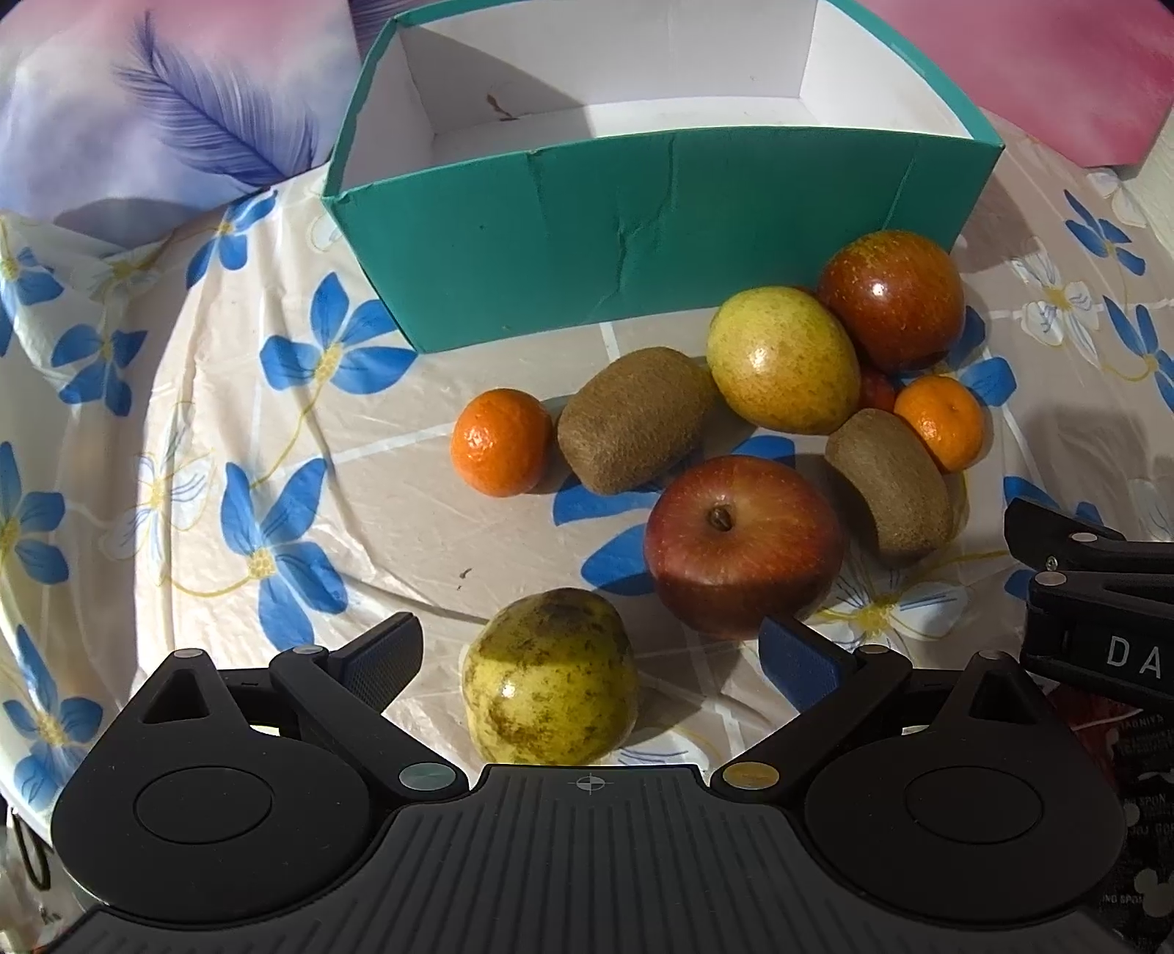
Query: Sorting the speckled yellow pear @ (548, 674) and the dark red apple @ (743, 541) by pixel x in ascending order, which comes first, the dark red apple or the speckled yellow pear?
A: the speckled yellow pear
B: the dark red apple
Result: A
Query: Measured horizontally, which is nearer the right border of the photo: the speckled yellow pear or the dark red apple?
A: the speckled yellow pear
B: the dark red apple
Result: B
